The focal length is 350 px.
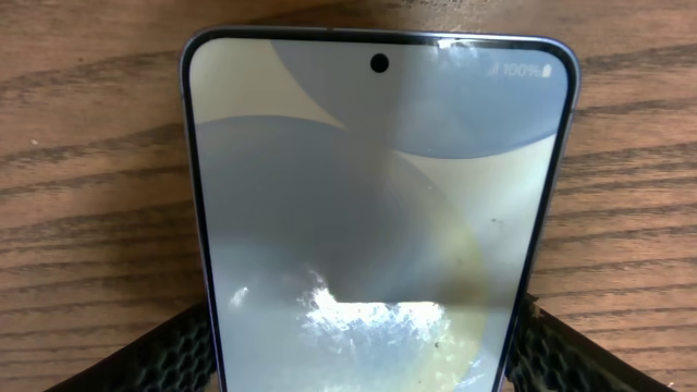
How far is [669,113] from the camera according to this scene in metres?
0.075

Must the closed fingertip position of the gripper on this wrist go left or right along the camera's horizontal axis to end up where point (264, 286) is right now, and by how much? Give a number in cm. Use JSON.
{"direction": "left", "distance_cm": 1.8}

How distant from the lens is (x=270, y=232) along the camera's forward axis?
0.075m

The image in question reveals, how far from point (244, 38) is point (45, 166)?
59mm

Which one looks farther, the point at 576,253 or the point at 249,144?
the point at 576,253

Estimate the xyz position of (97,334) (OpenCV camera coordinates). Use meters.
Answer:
(-0.071, 0.039, 0.098)

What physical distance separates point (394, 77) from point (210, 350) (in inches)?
2.99

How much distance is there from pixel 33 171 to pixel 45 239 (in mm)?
18

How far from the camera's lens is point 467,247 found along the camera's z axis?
0.076 m

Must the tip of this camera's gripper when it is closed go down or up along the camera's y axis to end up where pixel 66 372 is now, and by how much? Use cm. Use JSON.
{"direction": "down", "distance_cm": 1.8}

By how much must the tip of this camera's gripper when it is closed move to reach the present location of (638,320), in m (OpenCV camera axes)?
(0.080, 0.000, 0.000)

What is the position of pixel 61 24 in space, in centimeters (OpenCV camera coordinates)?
(-5.7, -3.4, 6.9)

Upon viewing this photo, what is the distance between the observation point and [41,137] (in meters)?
0.078

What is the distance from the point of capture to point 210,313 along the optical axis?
84 mm

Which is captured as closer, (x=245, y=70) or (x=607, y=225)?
(x=245, y=70)

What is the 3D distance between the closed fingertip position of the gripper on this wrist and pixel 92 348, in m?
0.073

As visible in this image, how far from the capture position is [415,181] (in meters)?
0.070

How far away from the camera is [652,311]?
0.094 m

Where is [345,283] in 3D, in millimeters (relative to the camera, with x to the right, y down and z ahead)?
(-1, 19, 79)

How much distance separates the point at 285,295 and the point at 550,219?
0.214 ft

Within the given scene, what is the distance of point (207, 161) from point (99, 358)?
0.077 metres

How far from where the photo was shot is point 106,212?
84mm

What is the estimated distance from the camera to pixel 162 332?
7.2 centimetres

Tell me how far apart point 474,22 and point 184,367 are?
93 mm
